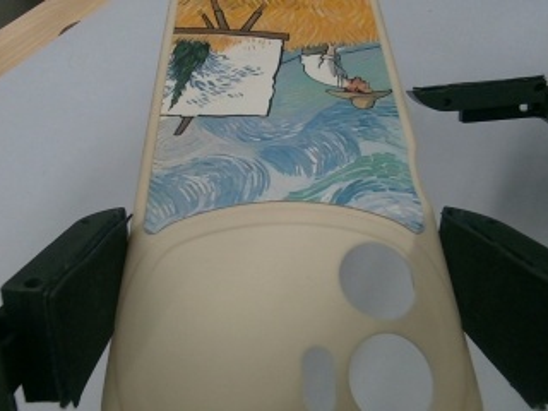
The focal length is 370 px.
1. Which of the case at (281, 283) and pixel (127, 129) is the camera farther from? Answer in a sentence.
Between the case at (281, 283) and pixel (127, 129), the more distant from the lens is pixel (127, 129).
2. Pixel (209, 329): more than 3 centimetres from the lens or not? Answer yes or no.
Yes.
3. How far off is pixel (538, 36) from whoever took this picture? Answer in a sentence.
Pixel (538, 36) lies at roughly 34.2 centimetres from the camera.
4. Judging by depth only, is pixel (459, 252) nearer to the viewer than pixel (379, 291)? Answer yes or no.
Yes.
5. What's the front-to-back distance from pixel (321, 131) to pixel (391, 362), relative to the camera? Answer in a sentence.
Along the viewing axis, pixel (391, 362) lies beyond pixel (321, 131) by 9.7 centimetres.
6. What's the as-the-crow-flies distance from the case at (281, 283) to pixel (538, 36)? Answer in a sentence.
Measured in 3D, the distance from the case at (281, 283) to pixel (538, 36) is 38.6 centimetres.
